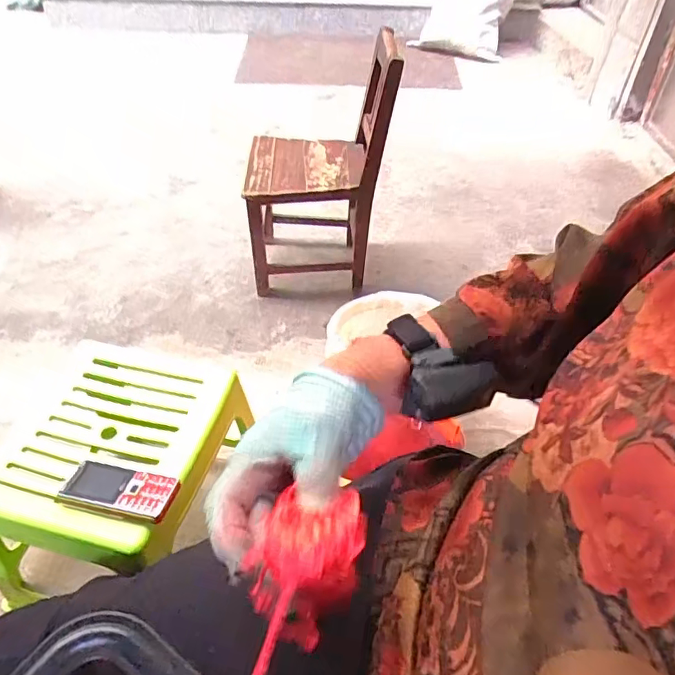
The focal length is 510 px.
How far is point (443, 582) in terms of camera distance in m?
0.266

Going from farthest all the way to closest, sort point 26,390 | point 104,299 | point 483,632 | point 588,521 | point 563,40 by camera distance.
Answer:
1. point 563,40
2. point 104,299
3. point 26,390
4. point 483,632
5. point 588,521

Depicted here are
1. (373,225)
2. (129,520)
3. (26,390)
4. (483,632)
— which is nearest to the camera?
(483,632)

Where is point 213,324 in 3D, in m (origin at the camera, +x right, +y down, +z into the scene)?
(-0.291, -0.031, 1.211)

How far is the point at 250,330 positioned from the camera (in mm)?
1212

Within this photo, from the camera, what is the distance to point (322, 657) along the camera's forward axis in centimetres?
35.2

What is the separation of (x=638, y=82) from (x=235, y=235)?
1492 mm

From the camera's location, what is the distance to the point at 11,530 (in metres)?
0.577

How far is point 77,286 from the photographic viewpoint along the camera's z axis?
1.305 meters

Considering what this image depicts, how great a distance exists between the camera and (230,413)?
717 millimetres

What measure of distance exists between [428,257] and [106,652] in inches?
51.73

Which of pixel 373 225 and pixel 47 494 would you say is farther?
pixel 373 225

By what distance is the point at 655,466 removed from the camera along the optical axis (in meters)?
0.169

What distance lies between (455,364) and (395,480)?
0.103 meters

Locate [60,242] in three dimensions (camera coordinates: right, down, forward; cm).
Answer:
(-80.1, -27.3, 148.9)

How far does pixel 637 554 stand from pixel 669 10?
6.997ft

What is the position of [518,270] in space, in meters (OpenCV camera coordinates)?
(0.136, -0.050, 0.387)

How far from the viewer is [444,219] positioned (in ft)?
4.920

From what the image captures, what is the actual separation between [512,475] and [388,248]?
1175 mm

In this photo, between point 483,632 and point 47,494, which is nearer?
point 483,632

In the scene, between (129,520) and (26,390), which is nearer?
(129,520)

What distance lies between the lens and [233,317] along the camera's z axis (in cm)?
122.8

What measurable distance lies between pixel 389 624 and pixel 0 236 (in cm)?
159.5
